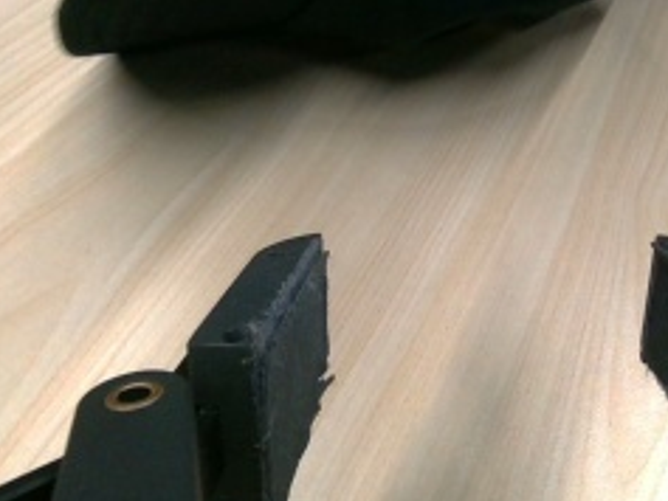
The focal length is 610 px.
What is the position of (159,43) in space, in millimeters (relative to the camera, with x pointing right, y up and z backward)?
(-67, 81, -252)

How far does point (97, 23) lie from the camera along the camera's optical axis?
0.738 feet

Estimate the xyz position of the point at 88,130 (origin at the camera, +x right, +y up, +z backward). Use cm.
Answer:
(-8.8, 4.4, -24.0)

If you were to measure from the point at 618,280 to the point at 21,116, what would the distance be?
0.22m

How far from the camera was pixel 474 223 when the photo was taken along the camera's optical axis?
0.20 m

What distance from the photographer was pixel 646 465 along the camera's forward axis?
154 millimetres

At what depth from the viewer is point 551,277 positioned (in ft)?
0.62

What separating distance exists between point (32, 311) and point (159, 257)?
3.8 cm

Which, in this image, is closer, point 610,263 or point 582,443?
point 582,443

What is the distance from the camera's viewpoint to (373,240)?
7.99 inches

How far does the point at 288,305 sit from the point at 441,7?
16.9 cm

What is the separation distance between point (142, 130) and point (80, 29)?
0.127ft

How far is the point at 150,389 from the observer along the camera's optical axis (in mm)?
72

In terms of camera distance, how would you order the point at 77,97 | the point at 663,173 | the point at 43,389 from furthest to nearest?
the point at 77,97 → the point at 663,173 → the point at 43,389

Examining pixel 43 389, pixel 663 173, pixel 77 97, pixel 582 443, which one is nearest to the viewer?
pixel 582 443

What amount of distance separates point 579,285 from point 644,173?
61mm

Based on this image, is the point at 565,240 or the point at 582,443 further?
the point at 565,240

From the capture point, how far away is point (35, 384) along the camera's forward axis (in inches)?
7.17

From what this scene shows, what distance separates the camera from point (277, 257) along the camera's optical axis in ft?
0.31

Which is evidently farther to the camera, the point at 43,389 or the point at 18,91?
the point at 18,91

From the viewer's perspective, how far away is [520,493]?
15.3 centimetres

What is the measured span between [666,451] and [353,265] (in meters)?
0.11

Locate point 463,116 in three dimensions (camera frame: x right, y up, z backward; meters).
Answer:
(0.051, 0.053, -0.235)
